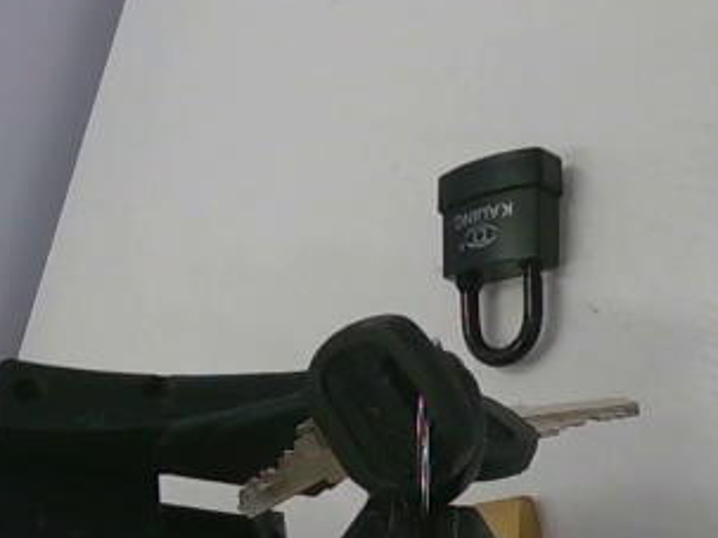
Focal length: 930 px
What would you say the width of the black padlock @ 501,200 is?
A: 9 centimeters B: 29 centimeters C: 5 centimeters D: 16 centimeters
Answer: C
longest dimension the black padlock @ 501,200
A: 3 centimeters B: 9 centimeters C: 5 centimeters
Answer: B
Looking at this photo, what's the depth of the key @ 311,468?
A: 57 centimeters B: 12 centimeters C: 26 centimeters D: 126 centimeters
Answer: C
